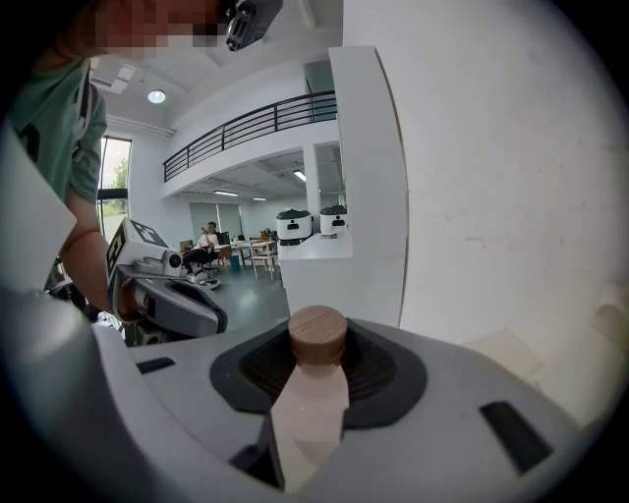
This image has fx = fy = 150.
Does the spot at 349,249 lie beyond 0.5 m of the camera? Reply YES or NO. YES
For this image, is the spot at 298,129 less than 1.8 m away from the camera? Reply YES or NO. NO
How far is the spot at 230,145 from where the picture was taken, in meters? about 2.98 m
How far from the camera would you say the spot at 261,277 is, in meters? about 2.65 m
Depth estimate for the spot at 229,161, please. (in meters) about 2.91 m
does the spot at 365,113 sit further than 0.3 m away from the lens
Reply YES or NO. YES
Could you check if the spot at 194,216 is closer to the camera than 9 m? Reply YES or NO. YES
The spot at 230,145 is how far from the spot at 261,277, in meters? about 3.33 m
